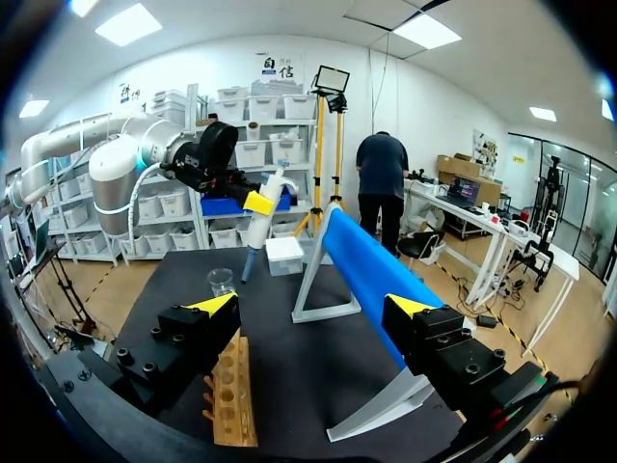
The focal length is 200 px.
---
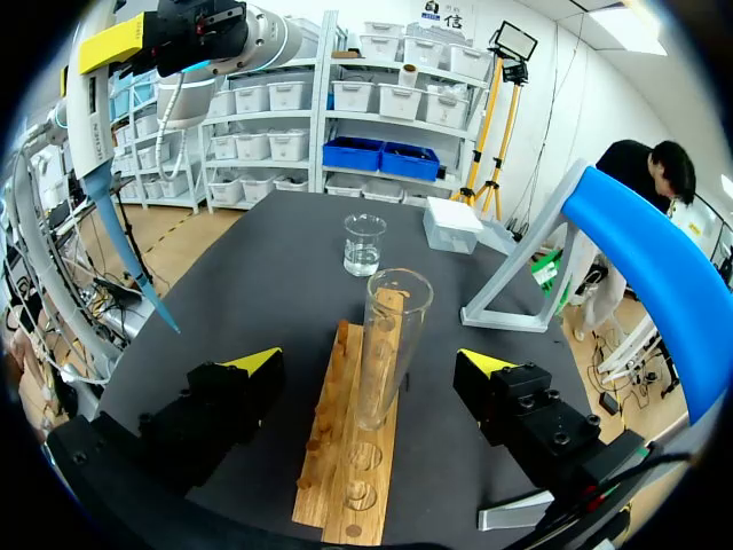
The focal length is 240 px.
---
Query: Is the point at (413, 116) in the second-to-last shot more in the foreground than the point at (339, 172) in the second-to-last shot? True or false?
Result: false
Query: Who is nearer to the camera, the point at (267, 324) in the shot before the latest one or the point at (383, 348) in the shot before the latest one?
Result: the point at (383, 348) in the shot before the latest one
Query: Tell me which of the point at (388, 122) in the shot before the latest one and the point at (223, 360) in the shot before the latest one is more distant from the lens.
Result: the point at (388, 122) in the shot before the latest one
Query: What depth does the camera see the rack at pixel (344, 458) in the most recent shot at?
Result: 0.17 meters
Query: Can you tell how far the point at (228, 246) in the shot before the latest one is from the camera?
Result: 1.96 meters
